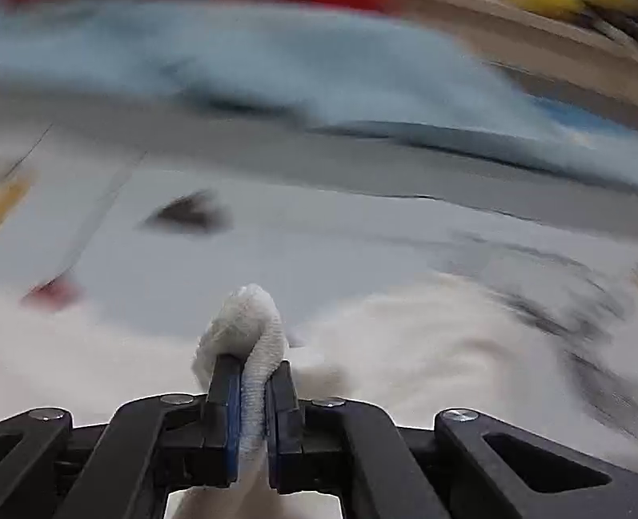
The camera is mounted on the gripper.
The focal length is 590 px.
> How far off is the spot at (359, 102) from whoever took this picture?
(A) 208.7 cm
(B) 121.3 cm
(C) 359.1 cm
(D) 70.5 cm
(D) 70.5 cm
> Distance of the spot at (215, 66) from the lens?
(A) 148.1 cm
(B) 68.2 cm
(B) 68.2 cm
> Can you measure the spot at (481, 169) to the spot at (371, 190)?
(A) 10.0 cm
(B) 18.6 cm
(B) 18.6 cm
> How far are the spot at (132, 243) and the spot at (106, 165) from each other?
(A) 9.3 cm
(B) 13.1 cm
(B) 13.1 cm
